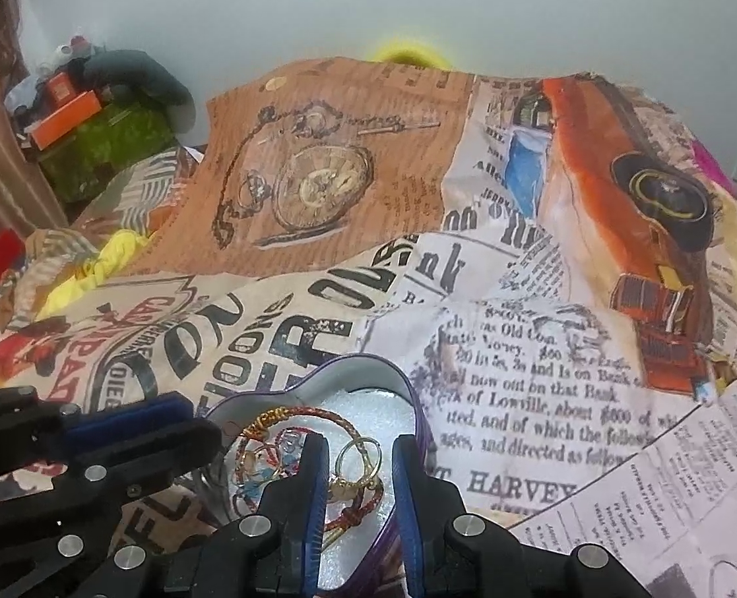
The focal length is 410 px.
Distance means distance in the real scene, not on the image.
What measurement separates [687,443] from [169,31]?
182.5 cm

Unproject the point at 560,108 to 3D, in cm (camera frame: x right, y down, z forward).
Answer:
(28.6, -29.3, 51.7)

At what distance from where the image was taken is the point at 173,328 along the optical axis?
0.276 meters

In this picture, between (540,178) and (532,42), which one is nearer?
(540,178)

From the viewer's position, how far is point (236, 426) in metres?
0.171

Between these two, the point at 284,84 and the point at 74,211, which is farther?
the point at 74,211

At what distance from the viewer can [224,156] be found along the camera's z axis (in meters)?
0.538

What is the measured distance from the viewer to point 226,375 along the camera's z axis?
213mm

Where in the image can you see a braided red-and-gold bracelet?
(301, 417)

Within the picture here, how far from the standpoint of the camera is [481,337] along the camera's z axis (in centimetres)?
20.6

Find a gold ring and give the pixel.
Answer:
(357, 457)

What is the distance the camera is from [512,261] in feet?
1.015

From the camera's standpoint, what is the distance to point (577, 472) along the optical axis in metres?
0.151

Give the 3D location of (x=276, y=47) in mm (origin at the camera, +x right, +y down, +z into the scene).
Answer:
(-312, -906, 1224)

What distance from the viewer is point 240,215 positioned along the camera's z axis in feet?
1.563

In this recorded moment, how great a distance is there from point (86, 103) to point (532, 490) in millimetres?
1642

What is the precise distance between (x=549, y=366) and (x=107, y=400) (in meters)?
0.282

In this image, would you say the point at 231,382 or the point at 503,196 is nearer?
the point at 231,382

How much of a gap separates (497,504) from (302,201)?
406mm

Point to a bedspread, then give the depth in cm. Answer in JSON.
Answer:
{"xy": [532, 374], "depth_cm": 18.7}
